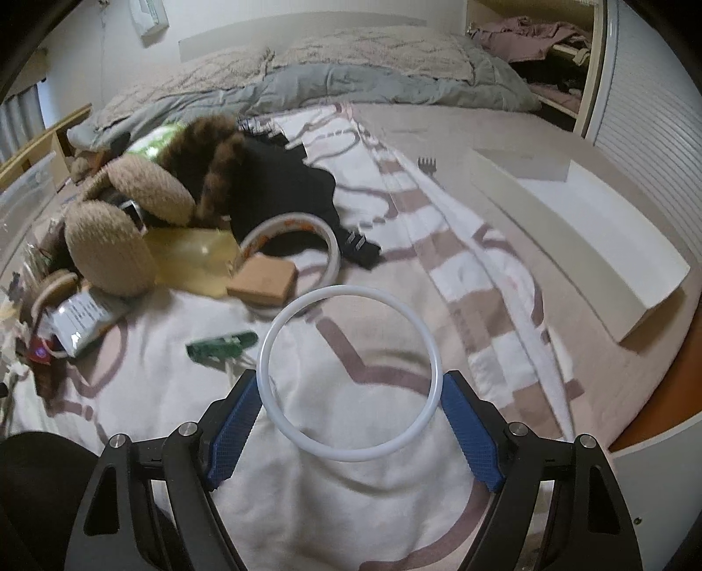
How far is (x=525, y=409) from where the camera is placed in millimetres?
121

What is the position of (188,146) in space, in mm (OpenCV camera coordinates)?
(-176, -167, 214)

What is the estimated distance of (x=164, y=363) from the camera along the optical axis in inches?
6.28

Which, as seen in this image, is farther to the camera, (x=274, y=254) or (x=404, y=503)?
(x=274, y=254)

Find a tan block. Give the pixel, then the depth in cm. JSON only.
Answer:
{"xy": [263, 281], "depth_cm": 18.9}

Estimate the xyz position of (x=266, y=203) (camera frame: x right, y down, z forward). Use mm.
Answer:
(-79, -89, 224)

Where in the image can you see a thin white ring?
[348,374]

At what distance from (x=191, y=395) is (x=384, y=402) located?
4.77 inches

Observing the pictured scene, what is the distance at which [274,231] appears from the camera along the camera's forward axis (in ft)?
0.729

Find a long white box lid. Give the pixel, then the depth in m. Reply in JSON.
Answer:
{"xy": [578, 245], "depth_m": 0.181}

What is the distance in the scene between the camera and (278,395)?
14.7 centimetres

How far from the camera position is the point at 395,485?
113mm

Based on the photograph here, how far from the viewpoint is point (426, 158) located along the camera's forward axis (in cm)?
35.0

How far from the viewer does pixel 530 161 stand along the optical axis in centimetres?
33.7

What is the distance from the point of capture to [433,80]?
2.085 ft

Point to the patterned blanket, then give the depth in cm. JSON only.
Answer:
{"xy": [373, 491], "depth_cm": 11.2}

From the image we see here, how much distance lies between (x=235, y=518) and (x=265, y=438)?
0.172 feet

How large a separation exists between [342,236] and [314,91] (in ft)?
2.327

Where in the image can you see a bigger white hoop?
(298, 245)

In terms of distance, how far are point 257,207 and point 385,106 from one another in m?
0.641

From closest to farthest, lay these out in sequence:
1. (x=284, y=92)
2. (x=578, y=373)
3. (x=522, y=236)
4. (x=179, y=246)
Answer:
(x=578, y=373)
(x=179, y=246)
(x=522, y=236)
(x=284, y=92)

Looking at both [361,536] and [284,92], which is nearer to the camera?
[361,536]
